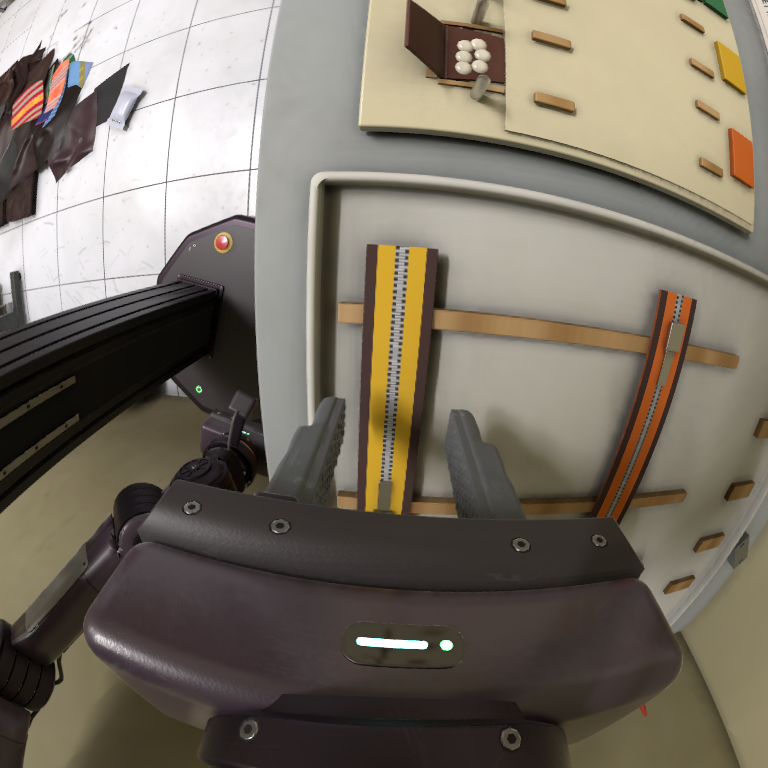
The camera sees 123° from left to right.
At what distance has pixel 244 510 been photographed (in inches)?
2.73

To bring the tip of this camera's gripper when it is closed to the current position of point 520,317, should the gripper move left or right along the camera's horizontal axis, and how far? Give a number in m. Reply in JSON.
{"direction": "right", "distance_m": 0.065}

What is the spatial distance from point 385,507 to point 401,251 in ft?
0.49

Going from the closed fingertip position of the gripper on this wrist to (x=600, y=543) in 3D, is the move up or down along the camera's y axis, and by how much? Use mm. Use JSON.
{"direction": "down", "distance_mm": 19}

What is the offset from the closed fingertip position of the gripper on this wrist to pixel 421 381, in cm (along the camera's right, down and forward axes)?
(1.4, -1.9, 2.1)

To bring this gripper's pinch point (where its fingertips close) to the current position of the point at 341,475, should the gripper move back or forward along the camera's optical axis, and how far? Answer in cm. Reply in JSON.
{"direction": "forward", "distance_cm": 5.6}

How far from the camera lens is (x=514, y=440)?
20.5 centimetres

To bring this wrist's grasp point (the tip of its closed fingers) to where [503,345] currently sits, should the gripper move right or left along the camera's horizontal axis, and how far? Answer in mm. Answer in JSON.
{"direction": "right", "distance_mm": 59}

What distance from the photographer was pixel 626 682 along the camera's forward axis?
0.03 meters

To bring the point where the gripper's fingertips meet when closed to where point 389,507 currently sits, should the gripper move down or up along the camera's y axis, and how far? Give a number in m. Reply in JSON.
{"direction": "down", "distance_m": 0.059}

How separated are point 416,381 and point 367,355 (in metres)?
0.03

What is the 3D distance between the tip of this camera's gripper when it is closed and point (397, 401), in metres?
0.03

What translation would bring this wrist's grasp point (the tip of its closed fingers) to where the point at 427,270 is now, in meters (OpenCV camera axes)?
(0.015, -0.072, 0.000)

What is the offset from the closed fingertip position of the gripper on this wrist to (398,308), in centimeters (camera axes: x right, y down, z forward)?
(0.1, -5.4, 0.7)

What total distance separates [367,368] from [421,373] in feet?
0.09

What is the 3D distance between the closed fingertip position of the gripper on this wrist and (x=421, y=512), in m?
0.09

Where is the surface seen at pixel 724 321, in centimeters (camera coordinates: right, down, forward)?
(24.0, -4.4, 16.7)

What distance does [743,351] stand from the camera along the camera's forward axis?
0.566 ft

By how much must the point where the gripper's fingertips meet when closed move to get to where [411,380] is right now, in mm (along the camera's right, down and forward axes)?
(9, -20, 21)

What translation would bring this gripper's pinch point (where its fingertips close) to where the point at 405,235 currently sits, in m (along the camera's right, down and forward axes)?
(0.005, -0.091, 0.003)
